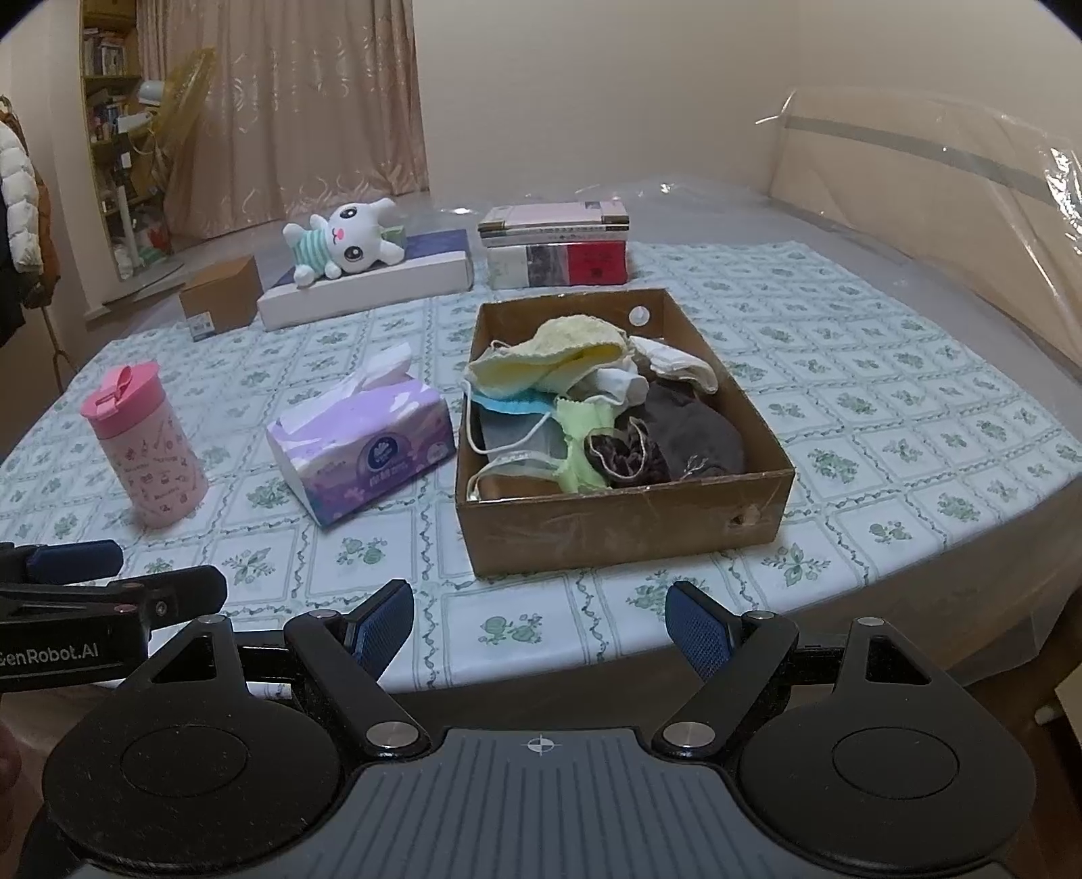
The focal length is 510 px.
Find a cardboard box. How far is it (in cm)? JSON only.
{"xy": [542, 529], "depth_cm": 29.9}
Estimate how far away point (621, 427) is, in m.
0.382
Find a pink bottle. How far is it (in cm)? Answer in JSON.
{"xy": [129, 413], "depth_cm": 31.9}
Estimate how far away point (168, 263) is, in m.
1.574
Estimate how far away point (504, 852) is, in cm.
3.9
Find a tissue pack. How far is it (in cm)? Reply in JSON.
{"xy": [347, 453], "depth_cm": 35.0}
